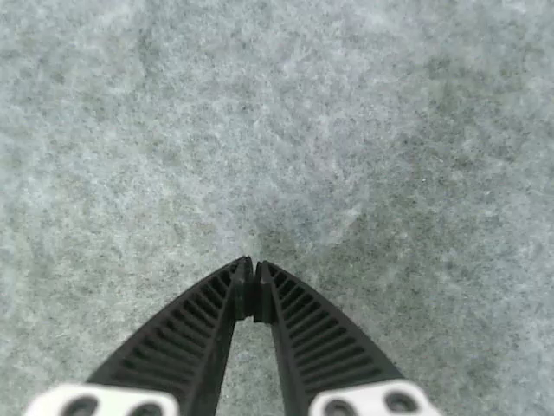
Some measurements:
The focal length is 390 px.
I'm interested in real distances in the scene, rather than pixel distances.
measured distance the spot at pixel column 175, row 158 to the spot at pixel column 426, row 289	10.0 centimeters
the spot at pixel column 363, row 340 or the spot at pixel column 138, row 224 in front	the spot at pixel column 363, row 340
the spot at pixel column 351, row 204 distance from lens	13.8 centimeters
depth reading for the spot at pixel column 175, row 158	14.1 centimeters
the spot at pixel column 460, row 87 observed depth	14.2 centimeters
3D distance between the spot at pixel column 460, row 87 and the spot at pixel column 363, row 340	10.1 centimeters
